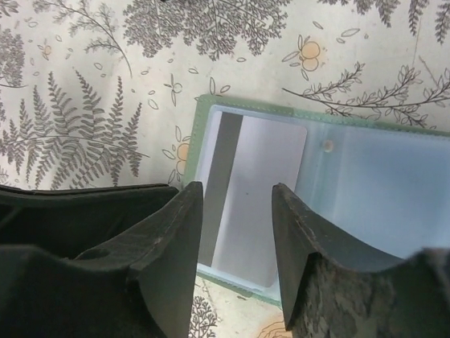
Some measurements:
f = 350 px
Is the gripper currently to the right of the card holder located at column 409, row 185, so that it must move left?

nope

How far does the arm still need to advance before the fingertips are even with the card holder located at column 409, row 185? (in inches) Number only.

0.3

